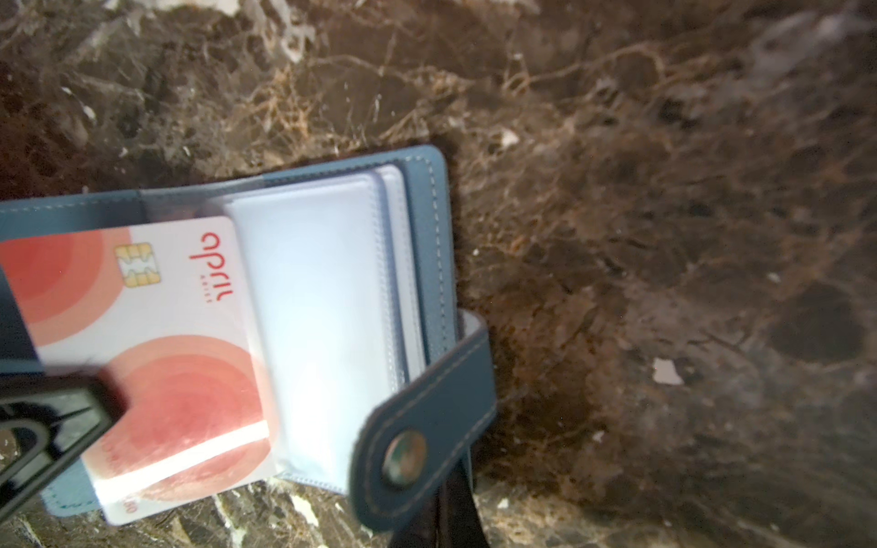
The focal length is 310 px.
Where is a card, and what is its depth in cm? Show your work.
Pixel: (132, 299)
Opposite edges: (112, 228), (179, 504)
Apparent span = sqrt((179 - 112)**2 + (504 - 228)**2) = 284 px
Real span ~ 8.5 cm
Depth = focal length * real span / apparent span = 310 * 8.5 / 284 = 9.3 cm
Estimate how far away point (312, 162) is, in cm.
9.4
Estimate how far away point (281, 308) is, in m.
0.10
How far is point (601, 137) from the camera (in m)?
0.07
